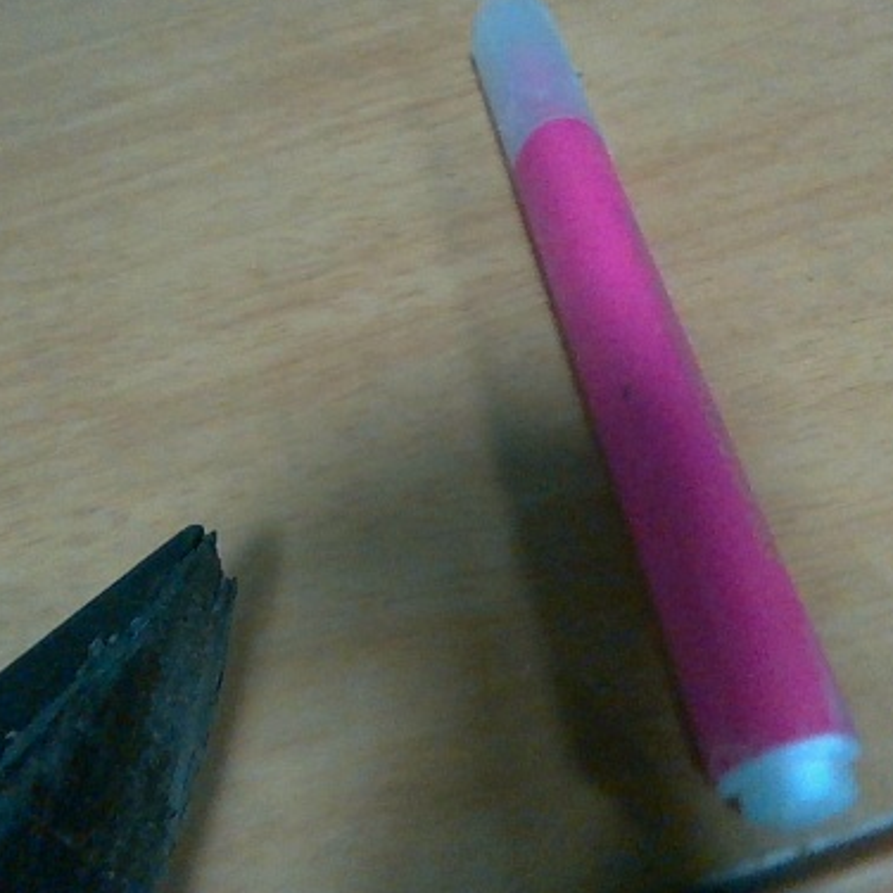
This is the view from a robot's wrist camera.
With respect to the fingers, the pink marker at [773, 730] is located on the right.
